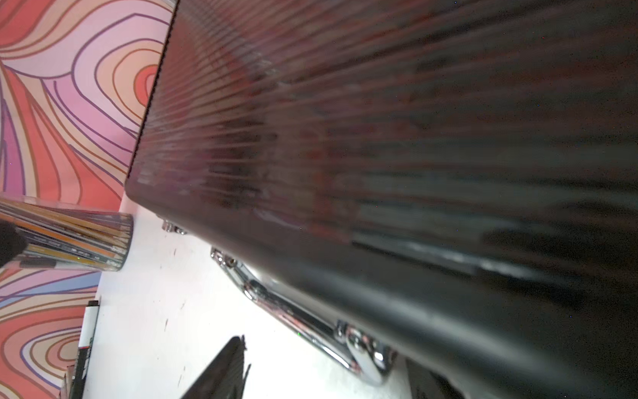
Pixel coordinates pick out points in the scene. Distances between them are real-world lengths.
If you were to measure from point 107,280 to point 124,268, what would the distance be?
0.083 meters

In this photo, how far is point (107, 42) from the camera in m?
0.504

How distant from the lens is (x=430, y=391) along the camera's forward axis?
0.260 ft

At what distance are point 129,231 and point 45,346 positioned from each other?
0.309 metres

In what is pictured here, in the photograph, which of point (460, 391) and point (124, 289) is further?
point (124, 289)

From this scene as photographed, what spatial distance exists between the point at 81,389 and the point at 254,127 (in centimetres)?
50.4

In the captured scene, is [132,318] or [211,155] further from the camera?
[132,318]

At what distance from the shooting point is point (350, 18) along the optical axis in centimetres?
7.4

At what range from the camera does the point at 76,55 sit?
1.563 feet

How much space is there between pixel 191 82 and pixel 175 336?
0.645ft

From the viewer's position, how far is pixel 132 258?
0.352 m

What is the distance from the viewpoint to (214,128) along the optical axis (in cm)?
11.6

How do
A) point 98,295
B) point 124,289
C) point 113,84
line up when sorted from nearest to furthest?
point 124,289, point 98,295, point 113,84

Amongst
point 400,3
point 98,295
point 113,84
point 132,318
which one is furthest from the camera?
point 113,84

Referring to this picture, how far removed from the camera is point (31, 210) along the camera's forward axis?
32.3cm

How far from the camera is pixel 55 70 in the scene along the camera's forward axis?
1.500 feet

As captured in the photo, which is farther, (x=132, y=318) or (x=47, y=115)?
(x=47, y=115)

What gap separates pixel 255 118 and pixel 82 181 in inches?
22.61

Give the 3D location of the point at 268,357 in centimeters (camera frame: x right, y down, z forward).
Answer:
(-2.9, 8.6, 14.8)

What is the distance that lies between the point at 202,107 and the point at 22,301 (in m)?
0.579

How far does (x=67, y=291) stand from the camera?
47.9 cm

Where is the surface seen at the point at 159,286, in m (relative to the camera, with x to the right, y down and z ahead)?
(-0.168, 0.086, 0.274)

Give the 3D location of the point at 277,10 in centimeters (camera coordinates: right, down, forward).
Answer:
(-1.6, -6.9, 10.3)
